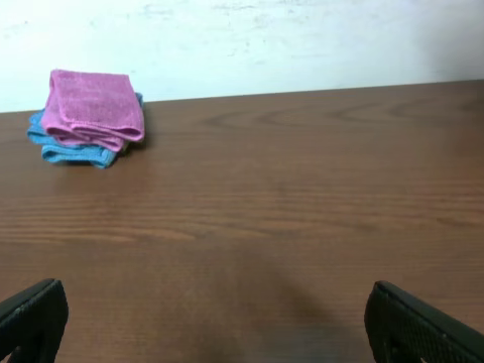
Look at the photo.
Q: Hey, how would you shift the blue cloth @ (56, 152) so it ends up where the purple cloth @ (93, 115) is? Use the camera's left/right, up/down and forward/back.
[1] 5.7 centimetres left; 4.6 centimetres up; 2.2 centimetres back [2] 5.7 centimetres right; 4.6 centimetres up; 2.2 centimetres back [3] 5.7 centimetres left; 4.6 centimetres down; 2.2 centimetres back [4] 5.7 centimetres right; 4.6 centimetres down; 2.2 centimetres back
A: [2]
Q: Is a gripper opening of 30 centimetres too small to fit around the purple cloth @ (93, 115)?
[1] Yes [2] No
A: [2]
